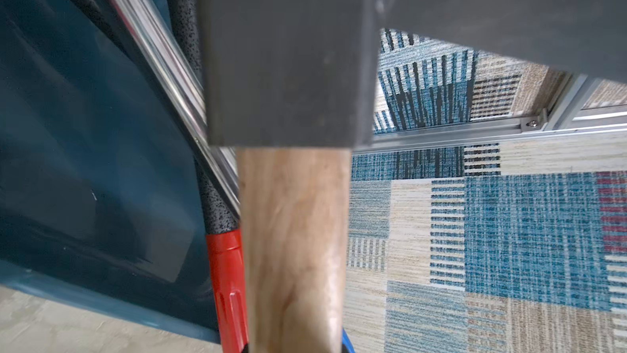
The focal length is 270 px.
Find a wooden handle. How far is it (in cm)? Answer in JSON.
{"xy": [293, 182], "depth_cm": 5.1}
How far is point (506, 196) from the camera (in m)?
0.513
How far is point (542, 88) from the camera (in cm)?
43.5
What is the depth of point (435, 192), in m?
0.576
